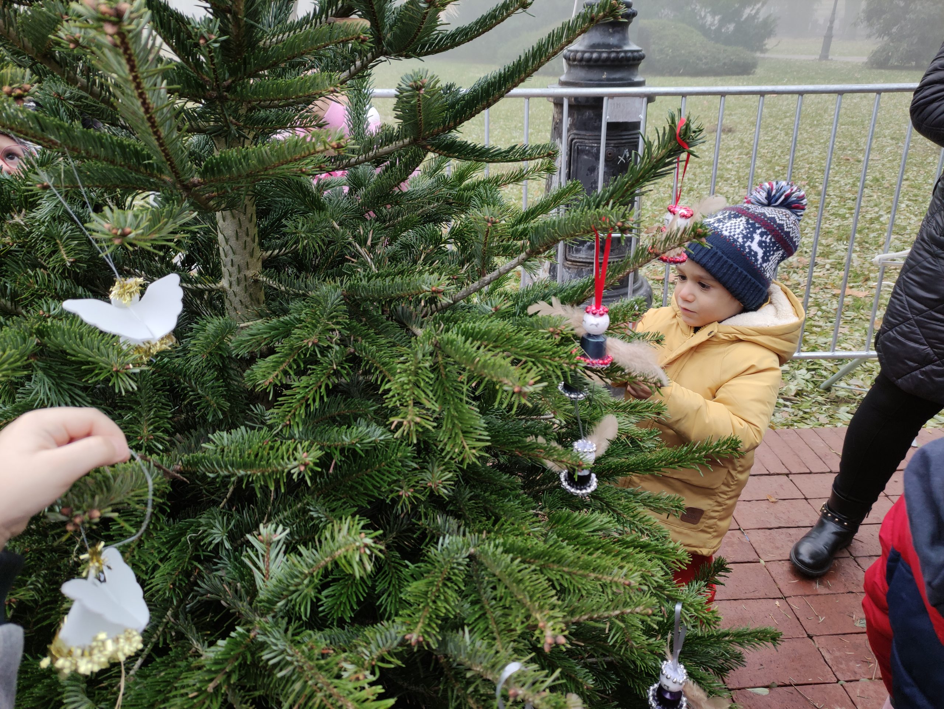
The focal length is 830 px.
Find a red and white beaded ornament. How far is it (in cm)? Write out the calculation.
Pixel: (597, 310)
Endpoints: (594, 368), (596, 228)
Span in pixels = √((596 − 594)² + (368 − 228)²) = 140 px
Real span ≈ 13.9 cm
Distance from the camera = focal length × real span ÷ span in pixels = 830 × 13.9 ÷ 140 = 82.4 cm
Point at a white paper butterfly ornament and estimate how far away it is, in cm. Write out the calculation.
Pixel: (102, 607)
Endpoints: (79, 673), (149, 473)
Span in pixels = √((149 − 79)² + (673 − 473)²) = 212 px
Real span ≈ 14.6 cm
Distance from the camera = focal length × real span ÷ span in pixels = 830 × 14.6 ÷ 212 = 57.2 cm
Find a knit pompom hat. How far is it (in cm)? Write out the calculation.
Pixel: (752, 241)
Endpoints: (721, 284), (792, 182)
Span in pixels = √((792 − 721)² + (284 − 182)²) = 124 px
Real span ≈ 21.1 cm
Distance from the camera = focal length × real span ÷ span in pixels = 830 × 21.1 ÷ 124 = 141.2 cm
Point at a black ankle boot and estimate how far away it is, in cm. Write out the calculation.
Pixel: (828, 535)
Endpoints: (800, 571), (854, 502)
Span in pixels = √((854 − 800)² + (571 − 502)²) = 88 px
Real span ≈ 19.6 cm
Distance from the camera = focal length × real span ÷ span in pixels = 830 × 19.6 ÷ 88 = 184.9 cm
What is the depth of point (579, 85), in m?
2.424
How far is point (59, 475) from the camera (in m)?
0.554
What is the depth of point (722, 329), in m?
1.424
